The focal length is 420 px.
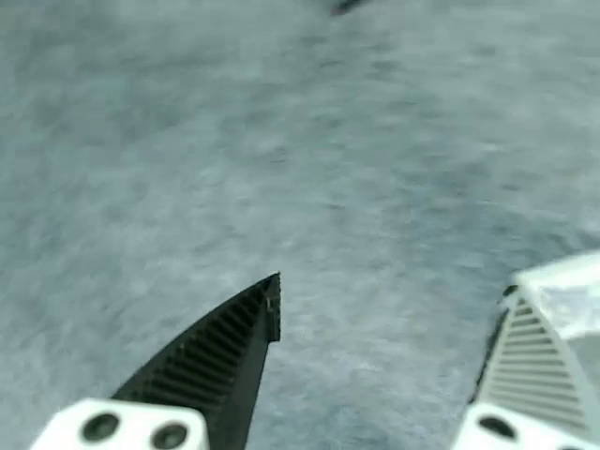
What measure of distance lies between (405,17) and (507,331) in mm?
147

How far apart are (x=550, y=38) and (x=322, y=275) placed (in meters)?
0.147

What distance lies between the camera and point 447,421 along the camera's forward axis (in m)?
0.219

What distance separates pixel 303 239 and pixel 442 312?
0.257 feet

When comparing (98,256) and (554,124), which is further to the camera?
(98,256)

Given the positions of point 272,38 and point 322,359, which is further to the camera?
point 322,359

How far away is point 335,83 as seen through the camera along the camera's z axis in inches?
7.72

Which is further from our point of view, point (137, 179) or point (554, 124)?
point (137, 179)

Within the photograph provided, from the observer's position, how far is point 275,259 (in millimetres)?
213

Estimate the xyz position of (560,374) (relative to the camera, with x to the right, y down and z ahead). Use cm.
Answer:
(5.2, 3.0, 8.4)

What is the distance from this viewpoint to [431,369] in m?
0.216

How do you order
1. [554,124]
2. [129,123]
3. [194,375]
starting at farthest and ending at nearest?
1. [129,123]
2. [554,124]
3. [194,375]

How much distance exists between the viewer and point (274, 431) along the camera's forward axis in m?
0.231

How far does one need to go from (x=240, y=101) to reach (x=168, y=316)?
11.8 centimetres

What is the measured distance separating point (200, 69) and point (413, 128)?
104 millimetres

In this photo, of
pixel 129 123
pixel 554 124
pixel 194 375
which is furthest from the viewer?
pixel 129 123

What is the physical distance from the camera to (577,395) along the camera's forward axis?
3.12 inches

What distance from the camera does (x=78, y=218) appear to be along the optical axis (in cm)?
22.2

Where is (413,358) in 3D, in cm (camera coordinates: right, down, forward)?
(5.9, 6.8, 21.7)

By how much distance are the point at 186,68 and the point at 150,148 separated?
4.2 centimetres

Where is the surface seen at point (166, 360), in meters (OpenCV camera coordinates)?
(-0.028, 0.029, 0.090)

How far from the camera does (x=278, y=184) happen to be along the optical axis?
20.7 centimetres

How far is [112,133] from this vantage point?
0.212m
